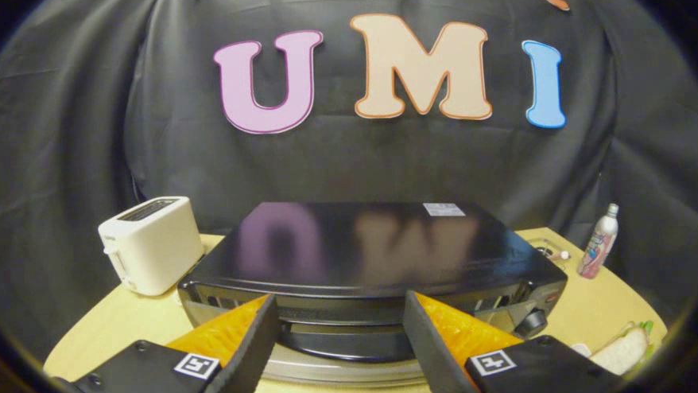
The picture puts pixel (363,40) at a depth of 50.2 cm.
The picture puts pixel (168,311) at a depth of 30.6 cm.
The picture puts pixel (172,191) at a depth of 64.4 cm.
